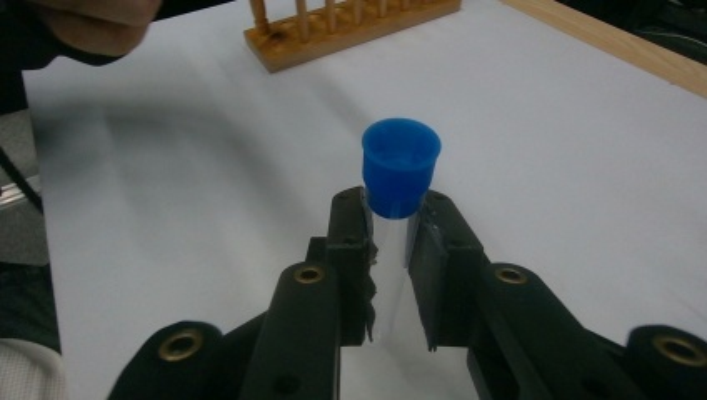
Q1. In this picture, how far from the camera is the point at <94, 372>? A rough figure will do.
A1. 0.19 meters

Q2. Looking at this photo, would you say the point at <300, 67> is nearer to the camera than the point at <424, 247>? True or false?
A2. false

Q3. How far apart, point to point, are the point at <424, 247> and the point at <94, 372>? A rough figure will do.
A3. 0.20 meters

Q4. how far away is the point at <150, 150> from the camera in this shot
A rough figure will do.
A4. 0.29 meters

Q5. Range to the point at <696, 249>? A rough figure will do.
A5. 0.22 meters

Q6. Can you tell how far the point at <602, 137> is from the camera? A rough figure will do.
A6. 0.29 meters

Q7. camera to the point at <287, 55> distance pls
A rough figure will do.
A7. 0.35 meters

